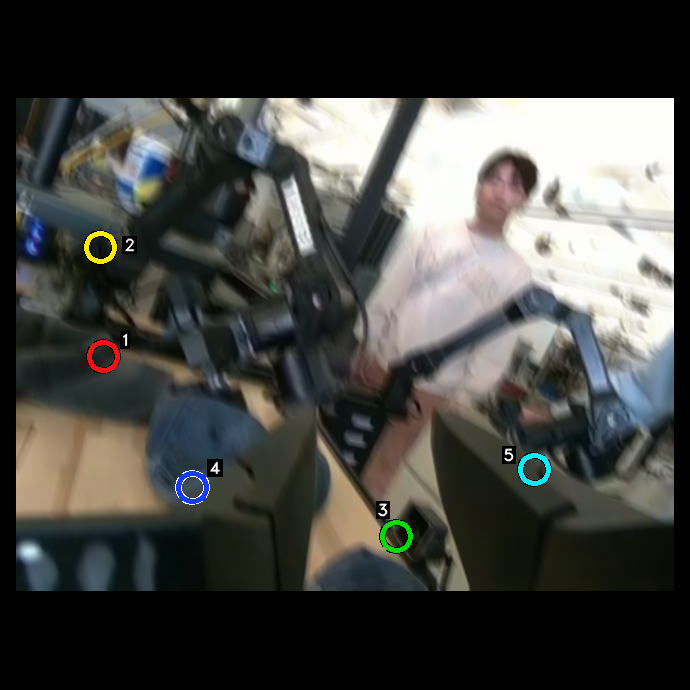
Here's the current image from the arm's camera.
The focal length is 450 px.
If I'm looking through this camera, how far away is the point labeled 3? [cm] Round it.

40

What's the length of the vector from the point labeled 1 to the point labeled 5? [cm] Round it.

47

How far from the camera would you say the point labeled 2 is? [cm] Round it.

51

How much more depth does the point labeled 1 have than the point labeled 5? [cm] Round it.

38

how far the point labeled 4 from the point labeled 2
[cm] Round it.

32

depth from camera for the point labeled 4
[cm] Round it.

35

